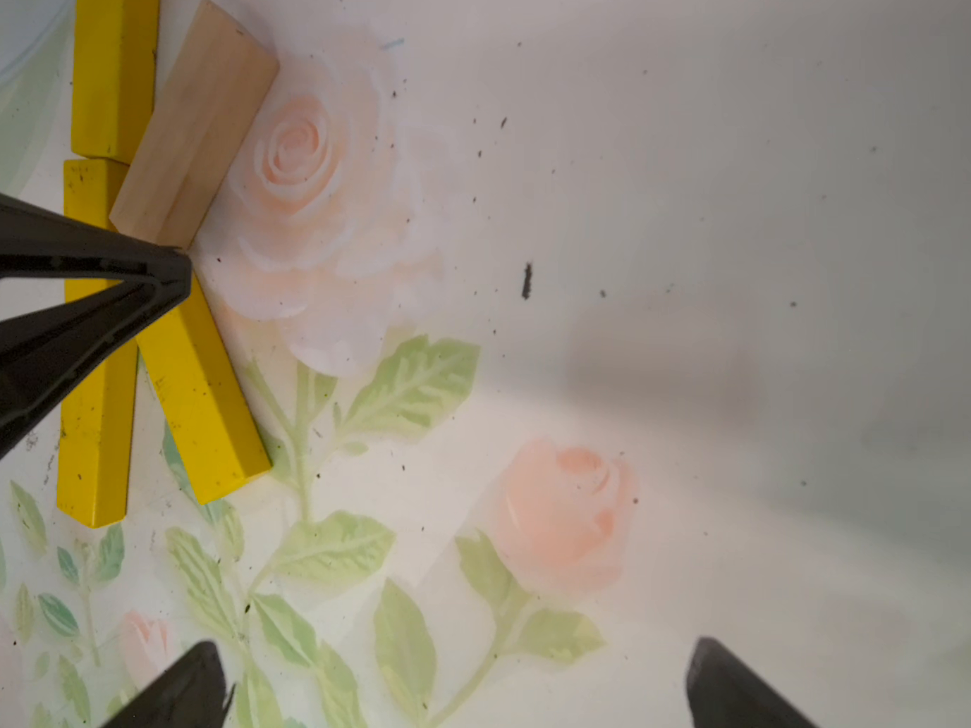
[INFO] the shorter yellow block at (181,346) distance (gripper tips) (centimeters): 15.9
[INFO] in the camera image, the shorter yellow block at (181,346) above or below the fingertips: above
